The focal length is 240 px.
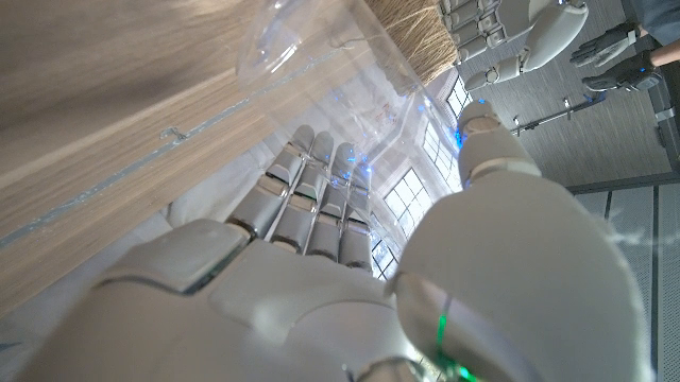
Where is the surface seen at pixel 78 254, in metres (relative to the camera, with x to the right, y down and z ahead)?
(-0.349, 0.067, 0.310)

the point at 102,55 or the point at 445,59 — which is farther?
the point at 445,59

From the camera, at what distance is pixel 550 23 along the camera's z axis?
280 millimetres

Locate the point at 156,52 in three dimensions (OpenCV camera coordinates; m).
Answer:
(-0.096, -0.070, 0.121)

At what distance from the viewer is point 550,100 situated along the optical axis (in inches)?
61.04

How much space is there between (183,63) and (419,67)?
0.21m

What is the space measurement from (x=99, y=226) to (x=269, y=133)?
0.32 meters

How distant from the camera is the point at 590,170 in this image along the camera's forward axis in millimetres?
1667

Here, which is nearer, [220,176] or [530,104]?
[220,176]

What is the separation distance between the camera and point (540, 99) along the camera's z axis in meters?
1.58

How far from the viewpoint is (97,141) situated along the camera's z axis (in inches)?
5.81

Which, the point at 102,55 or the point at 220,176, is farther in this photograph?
the point at 220,176

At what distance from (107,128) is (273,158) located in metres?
0.40

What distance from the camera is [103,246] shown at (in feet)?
1.19

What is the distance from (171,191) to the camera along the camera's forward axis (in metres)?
0.37

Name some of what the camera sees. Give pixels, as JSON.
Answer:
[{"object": "transparent bottle", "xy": [319, 74]}]

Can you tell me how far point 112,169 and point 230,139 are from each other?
17.5cm

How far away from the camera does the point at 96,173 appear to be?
178mm
